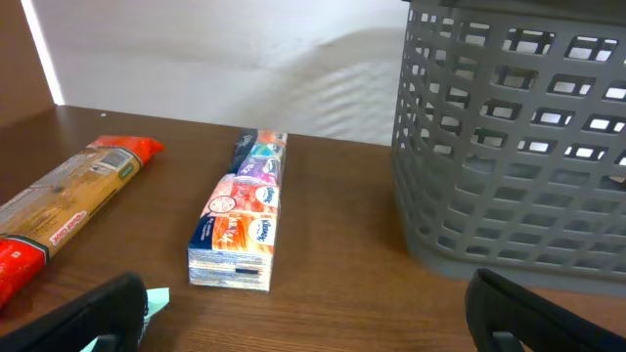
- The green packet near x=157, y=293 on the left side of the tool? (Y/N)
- Y
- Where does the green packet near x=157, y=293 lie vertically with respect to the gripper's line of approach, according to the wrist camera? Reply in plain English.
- About 114 millimetres down.
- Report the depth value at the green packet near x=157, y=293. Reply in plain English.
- It's 241 millimetres away.
